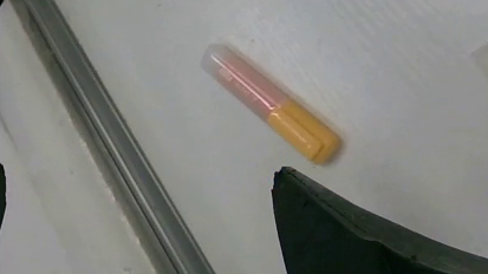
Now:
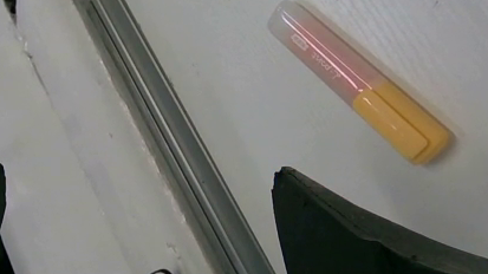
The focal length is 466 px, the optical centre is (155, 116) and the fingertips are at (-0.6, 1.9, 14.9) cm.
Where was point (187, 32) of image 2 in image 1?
[137, 74]
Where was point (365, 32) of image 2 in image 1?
[273, 64]
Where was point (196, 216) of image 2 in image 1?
[149, 239]
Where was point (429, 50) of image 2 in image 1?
[318, 75]
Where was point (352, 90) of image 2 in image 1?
[266, 109]
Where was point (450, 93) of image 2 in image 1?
[335, 106]
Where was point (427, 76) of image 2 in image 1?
[318, 94]
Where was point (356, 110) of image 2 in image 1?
[269, 125]
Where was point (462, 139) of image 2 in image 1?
[346, 140]
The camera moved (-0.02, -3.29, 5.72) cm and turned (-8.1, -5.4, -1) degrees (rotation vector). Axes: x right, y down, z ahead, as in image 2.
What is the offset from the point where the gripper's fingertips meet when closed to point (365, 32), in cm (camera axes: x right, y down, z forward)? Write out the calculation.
Same point in image 1: (273, 64)
Lens distortion: small
Corrected for the turn = (273, 64) rotated by (8.1, 5.4, 1) degrees = (326, -4)
Shift in x = 326 - 365 = -39 px
Pixels from centre = 326 - 155 = 171 px
Depth = (focal length * move right - pixels from centre * move ahead) / shift = (466 * (-0.02) - 171 * 5.72) / (-39) = (-9.32 - 978.12) / (-39) = -987.44 / (-39) = 25.3 cm
Right of the camera = (x - centre x) * depth / focal length = (365 - 155) * 25.3 / 466 = 11.4 cm
Down from the camera = (y - centre y) * depth / focal length = (32 - 116) * 25.3 / 466 = -4.6 cm
Offset = (right, down, depth) - fingertips = (11.4, -4.6, 25.3) - (-0.6, 1.9, 14.9) = (12.0, -6.5, 10.4) cm
Would the fingertips close on that exact spot? no
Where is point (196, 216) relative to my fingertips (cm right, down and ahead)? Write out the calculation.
Same point in image 1: (149, 239)
Lens distortion: small
Corrected for the turn = (149, 239) rotated by (8.1, 5.4, 1) degrees = (191, 171)
Shift in y = 171 - 216 = -45 px
Pixels from centre = 171 - 116 = 55 px
Depth = (focal length * move down - pixels from centre * move ahead) / shift = (466 * (-3.29) - 55 * 5.72) / (-45) = (-1533.14 - 314.6) / (-45) = -1847.74 / (-45) = 41.1 cm
Right of the camera = (x - centre x) * depth / focal length = (196 - 155) * 41.1 / 466 = 3.6 cm
Down from the camera = (y - centre y) * depth / focal length = (216 - 116) * 41.1 / 466 = 8.8 cm
Offset = (right, down, depth) - fingertips = (3.6, 8.8, 41.1) - (-0.6, 1.9, 14.9) = (4.2, 6.9, 26.2) cm
Would the fingertips close on that exact spot? no
